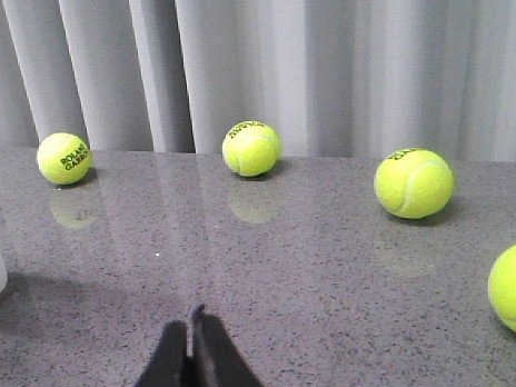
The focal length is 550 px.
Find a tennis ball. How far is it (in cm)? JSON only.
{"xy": [415, 180], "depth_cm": 48.9}
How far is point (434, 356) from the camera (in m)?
0.366
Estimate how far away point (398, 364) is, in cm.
36.4
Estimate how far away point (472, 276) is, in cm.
43.5
